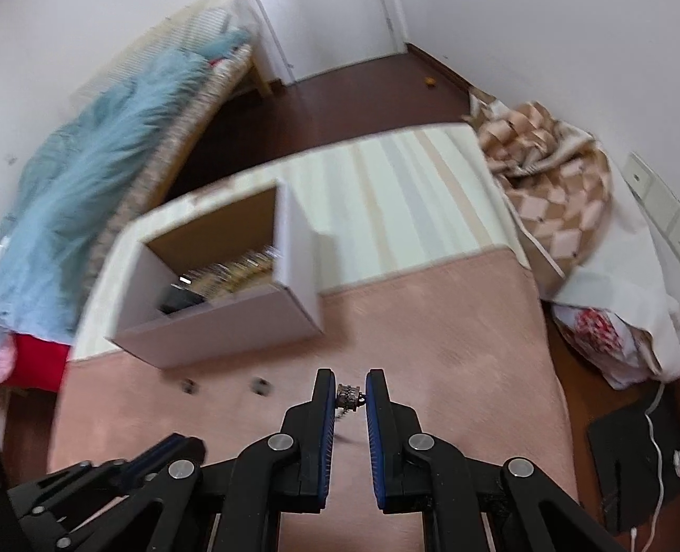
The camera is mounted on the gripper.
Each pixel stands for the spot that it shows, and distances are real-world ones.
Q: what is distance between the point at (232, 439) and the point at (147, 406)
A: 11.3 cm.
Q: From the camera, how far is the point at (625, 282)?
A: 40.8 cm.
Q: Estimate the camera's range to the point at (232, 439).
A: 21.6 cm.
Q: Is the point at (274, 158) more distant from the camera than 200 cm?
A: No.
